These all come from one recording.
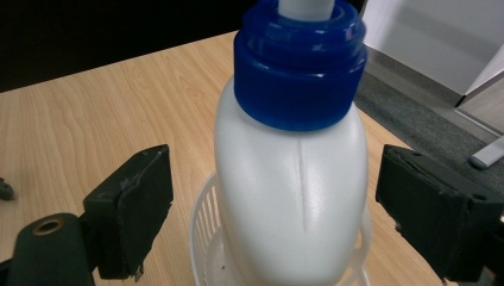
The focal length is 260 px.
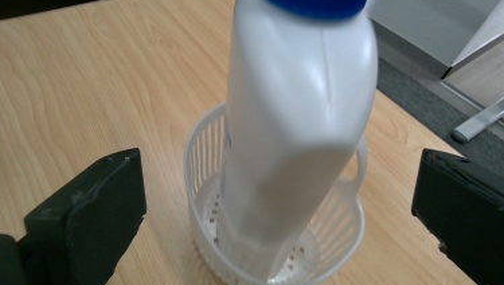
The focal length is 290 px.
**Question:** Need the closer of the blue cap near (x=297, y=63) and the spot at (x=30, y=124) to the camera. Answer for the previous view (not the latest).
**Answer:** blue cap near (x=297, y=63)

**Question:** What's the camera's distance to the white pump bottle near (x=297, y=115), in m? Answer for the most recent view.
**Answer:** 0.084

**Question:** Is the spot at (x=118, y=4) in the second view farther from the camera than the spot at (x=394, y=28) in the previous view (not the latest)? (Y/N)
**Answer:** N

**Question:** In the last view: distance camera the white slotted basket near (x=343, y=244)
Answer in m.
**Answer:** 0.184

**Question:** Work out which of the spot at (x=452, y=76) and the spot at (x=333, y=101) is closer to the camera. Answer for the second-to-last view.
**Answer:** spot at (x=333, y=101)

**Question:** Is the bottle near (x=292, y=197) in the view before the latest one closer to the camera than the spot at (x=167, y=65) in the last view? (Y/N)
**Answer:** Y

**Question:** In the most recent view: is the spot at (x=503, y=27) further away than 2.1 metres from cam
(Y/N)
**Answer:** N

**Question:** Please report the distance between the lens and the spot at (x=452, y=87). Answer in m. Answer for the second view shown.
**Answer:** 1.355

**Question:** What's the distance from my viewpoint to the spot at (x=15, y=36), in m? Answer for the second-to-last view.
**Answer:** 0.803

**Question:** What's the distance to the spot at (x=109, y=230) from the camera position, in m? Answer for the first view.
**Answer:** 0.062

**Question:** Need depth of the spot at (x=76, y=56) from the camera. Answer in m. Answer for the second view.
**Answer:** 0.381

